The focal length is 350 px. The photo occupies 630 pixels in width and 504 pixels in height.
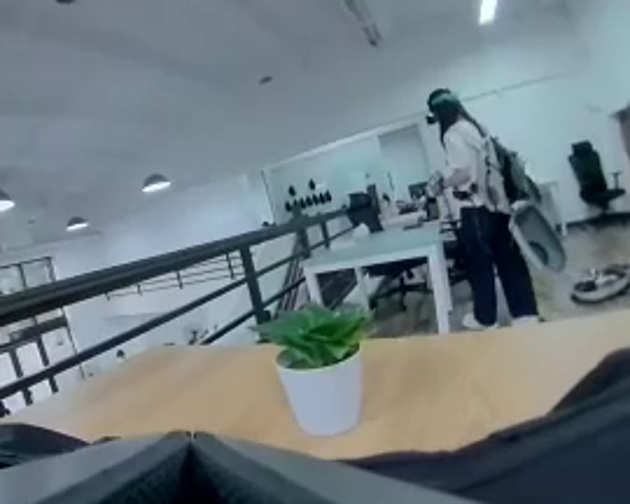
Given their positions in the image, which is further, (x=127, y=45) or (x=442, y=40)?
(x=442, y=40)

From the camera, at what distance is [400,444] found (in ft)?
1.230

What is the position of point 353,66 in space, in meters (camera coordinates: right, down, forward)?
(0.770, -3.061, 5.741)

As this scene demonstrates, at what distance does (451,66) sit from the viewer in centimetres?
519.1

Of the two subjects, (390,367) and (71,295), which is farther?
(71,295)

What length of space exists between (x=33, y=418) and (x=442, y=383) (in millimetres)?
744

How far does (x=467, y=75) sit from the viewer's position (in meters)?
5.131

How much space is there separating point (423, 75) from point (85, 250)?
6.090 m

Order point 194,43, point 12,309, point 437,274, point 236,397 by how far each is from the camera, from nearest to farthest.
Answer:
point 236,397, point 12,309, point 437,274, point 194,43

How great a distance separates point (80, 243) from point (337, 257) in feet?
15.367

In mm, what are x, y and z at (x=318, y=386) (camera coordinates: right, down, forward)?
(9, 150, 392)

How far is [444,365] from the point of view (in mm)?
540

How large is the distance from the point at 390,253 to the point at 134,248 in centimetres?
453.9

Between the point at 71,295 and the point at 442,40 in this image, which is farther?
the point at 442,40

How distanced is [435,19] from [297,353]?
20.322ft

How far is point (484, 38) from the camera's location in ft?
16.073

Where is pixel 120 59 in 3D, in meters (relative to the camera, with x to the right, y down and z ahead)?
(-2.300, -2.528, 3.676)

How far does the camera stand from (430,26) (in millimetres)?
5156

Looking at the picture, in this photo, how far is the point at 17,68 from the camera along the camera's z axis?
279.8cm

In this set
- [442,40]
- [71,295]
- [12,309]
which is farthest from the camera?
[442,40]

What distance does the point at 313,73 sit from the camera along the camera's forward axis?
19.506ft

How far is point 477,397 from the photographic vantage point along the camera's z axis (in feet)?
1.419

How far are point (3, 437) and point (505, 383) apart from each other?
0.551 meters
